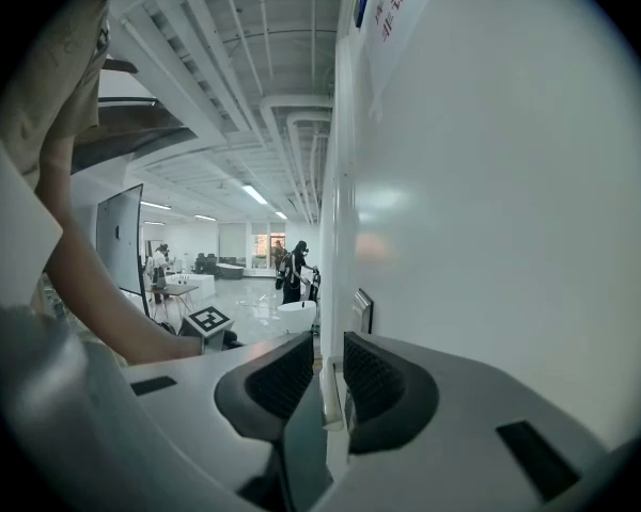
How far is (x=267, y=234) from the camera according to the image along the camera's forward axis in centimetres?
446.8

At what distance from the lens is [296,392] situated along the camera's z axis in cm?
8.0

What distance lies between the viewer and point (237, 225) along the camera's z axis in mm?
4398

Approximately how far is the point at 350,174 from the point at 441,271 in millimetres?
319

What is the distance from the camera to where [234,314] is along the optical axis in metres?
3.159

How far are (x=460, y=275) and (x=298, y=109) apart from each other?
1476mm

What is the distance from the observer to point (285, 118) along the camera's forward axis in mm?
1092

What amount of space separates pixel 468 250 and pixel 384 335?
0.469 feet

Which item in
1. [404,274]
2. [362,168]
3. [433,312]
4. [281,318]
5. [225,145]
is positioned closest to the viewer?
[433,312]

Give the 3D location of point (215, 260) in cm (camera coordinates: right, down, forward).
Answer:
(-314.2, 14.9, 437.7)

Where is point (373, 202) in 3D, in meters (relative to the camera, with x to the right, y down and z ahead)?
(0.074, -0.076, 0.214)

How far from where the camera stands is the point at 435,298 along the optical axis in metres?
0.092

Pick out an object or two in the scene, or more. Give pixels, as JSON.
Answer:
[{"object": "pale door handle", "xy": [328, 399]}]

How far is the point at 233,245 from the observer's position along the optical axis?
4.432 m

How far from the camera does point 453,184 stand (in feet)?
0.236

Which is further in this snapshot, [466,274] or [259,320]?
[259,320]

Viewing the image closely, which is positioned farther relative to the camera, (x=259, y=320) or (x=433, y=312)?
(x=259, y=320)
